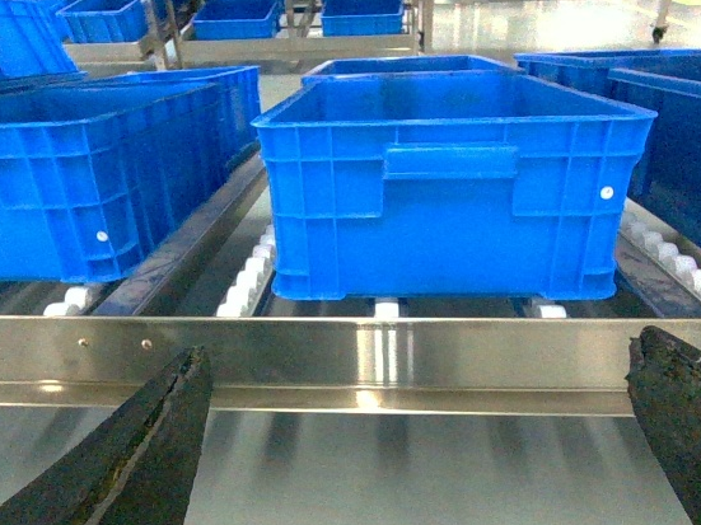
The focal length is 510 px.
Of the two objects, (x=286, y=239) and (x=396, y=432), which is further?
(x=396, y=432)

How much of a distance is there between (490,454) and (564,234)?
411 mm

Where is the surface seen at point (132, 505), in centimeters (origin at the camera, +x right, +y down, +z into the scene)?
(-3.1, 3.5, 7.1)

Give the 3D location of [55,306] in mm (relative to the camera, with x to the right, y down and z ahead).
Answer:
(-289, 44, 491)

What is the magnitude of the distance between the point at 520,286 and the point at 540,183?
0.314 ft

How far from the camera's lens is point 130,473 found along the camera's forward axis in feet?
0.231

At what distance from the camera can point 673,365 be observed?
0.087 metres

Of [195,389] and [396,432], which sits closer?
[195,389]

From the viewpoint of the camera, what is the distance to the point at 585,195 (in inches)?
16.57

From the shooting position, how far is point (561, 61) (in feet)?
2.957

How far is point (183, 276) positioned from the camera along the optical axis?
0.544m

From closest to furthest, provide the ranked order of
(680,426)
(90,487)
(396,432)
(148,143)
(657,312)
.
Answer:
(90,487), (680,426), (657,312), (148,143), (396,432)

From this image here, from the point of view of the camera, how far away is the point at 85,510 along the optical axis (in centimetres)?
6.2

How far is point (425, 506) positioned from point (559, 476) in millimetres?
193

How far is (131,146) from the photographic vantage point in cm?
53.6

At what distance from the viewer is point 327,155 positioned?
0.412 m

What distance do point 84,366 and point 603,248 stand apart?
466 mm

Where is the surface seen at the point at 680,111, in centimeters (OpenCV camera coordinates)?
(38.7, -17.8, 60.3)

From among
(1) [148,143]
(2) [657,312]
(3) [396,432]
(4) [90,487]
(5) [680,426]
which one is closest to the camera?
(4) [90,487]

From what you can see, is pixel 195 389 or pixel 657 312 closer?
pixel 195 389

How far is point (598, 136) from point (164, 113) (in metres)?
0.477

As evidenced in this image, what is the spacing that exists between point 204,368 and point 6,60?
124.1 cm

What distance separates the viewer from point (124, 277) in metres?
0.524
